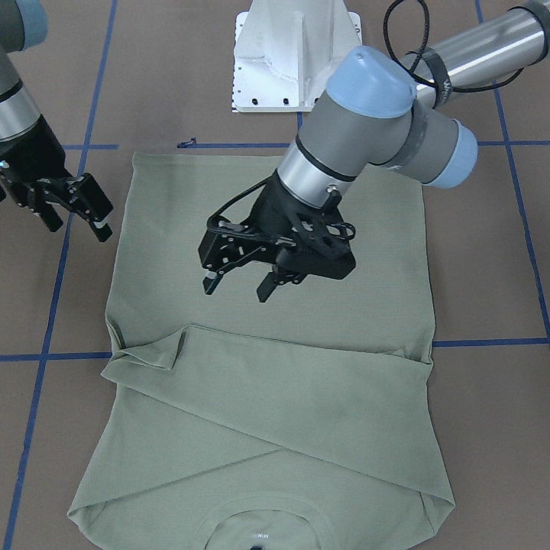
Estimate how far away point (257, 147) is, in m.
0.990
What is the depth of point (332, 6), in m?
0.945
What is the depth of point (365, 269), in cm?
89.0
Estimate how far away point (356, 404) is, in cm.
78.3
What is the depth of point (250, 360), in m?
0.814
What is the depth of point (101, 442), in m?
0.752
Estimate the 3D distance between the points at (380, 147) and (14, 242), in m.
0.700
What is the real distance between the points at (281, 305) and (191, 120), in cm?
42.7
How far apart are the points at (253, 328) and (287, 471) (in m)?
0.223
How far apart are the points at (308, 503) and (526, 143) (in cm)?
76.1
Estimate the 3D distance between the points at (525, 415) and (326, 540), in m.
0.347
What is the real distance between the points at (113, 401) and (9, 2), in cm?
54.6
